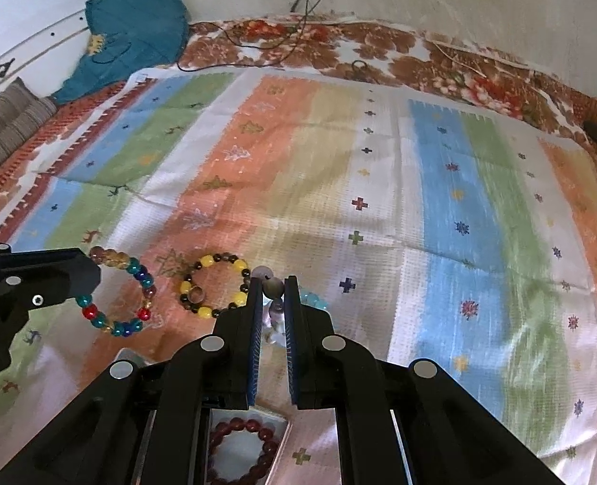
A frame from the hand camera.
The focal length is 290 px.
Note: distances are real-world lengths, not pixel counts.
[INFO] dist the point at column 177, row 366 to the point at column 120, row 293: 0.271m
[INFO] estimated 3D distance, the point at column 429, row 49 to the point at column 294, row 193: 0.641m
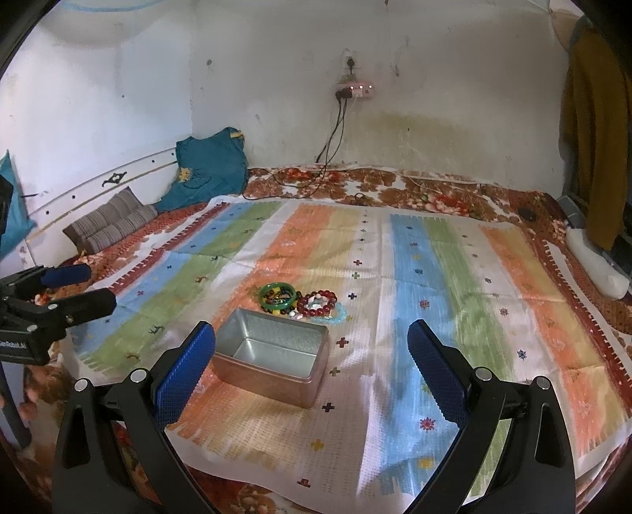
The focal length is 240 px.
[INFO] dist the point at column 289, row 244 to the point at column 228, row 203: 0.463m
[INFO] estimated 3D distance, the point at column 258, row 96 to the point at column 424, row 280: 1.175m
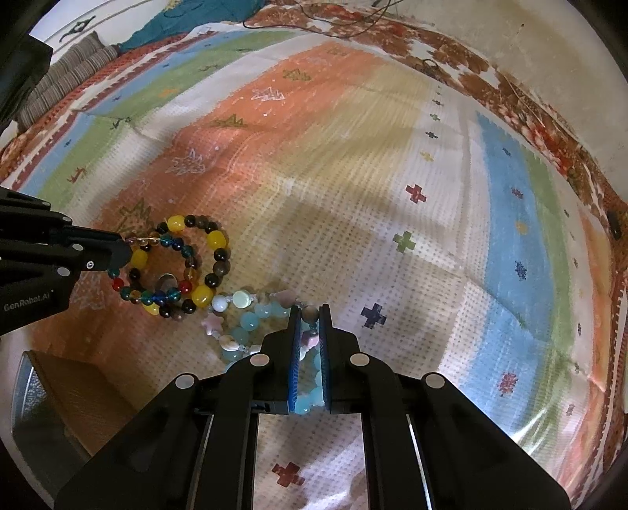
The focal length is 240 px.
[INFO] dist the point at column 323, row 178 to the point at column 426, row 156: 0.121m
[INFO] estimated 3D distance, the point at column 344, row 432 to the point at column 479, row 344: 0.112m
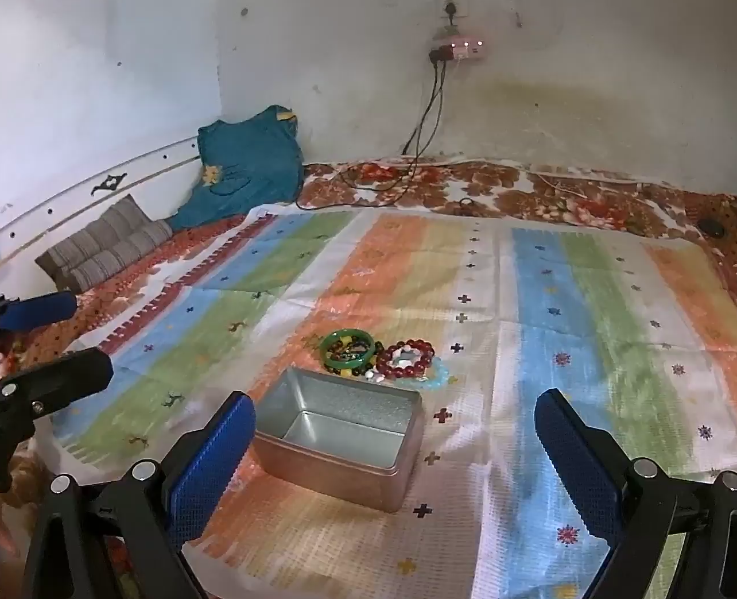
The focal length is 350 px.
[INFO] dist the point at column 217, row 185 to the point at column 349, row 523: 1.060m
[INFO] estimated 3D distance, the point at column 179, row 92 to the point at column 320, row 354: 1.244m
